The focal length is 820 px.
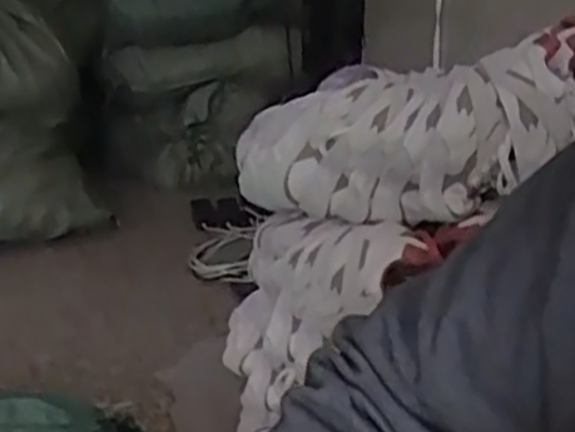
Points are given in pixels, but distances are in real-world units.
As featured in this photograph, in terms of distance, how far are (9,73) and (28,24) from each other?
13.6 centimetres

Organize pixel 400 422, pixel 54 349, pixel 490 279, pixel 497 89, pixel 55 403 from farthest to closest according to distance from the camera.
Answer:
pixel 54 349
pixel 55 403
pixel 497 89
pixel 400 422
pixel 490 279

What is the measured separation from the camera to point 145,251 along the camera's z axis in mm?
1332

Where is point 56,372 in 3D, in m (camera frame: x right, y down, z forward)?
(-0.359, 0.244, 1.271)

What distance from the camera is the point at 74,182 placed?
4.141 ft

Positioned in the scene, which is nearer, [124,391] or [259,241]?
[259,241]

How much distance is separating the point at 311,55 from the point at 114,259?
1.497 ft

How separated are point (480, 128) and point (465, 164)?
38mm

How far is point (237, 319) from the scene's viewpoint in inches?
40.16

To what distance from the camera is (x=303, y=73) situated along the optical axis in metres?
1.139

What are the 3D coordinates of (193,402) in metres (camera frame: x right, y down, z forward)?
(-0.129, 0.257, 1.120)

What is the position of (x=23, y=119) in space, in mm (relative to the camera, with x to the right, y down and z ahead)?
(-342, -124, 1069)

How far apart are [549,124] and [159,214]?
2.440 feet

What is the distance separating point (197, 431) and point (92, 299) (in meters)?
0.302

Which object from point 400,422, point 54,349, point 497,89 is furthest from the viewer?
point 54,349

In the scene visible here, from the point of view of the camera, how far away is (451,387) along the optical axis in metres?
0.341

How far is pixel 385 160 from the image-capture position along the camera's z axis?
2.631ft

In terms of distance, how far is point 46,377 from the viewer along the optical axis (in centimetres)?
125.7

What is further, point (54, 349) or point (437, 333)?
point (54, 349)

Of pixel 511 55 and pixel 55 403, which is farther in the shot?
pixel 55 403

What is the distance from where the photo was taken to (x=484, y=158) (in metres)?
0.769

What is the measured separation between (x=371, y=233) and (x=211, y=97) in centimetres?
48.5

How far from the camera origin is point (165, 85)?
1134 mm
